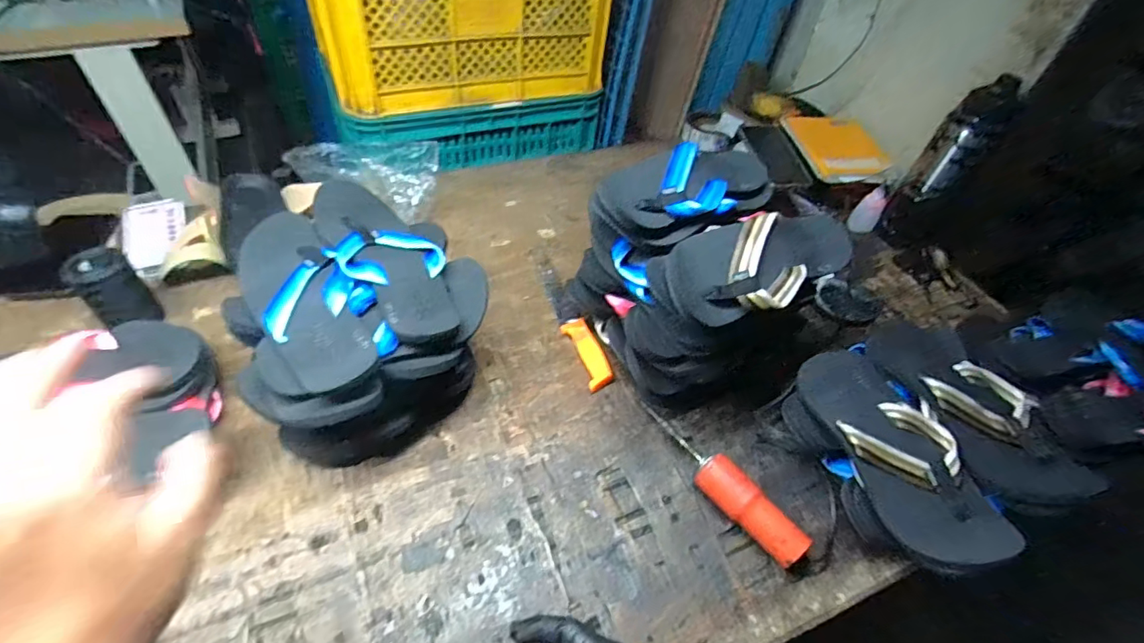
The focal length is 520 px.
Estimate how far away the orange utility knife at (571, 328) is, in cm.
73.8
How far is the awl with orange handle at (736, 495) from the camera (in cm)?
57.1
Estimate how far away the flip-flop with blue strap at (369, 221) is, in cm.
58.0
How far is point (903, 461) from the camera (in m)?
0.514
